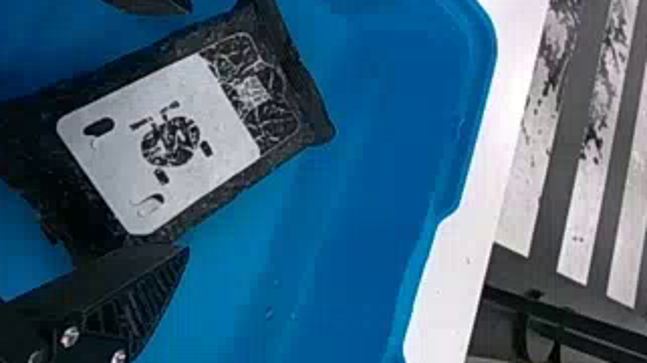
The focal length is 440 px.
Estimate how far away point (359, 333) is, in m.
0.234
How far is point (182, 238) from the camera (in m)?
0.228
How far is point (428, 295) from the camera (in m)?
0.350
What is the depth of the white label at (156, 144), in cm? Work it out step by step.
True size ≈ 6.3 cm
Endpoints: (92, 183), (228, 103)
Apparent size = √((228 − 92)² + (183 − 103)²) = 158 px
Distance from the camera = focal length × true size / apparent size = 440 × 6.3 / 158 = 17.5 cm
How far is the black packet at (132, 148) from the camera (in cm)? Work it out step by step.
True size ≈ 13.2 cm
Endpoints: (25, 197), (307, 71)
Apparent size = √((307 − 25)² + (197 − 71)²) = 309 px
Distance from the camera = focal length × true size / apparent size = 440 × 13.2 / 309 = 18.8 cm
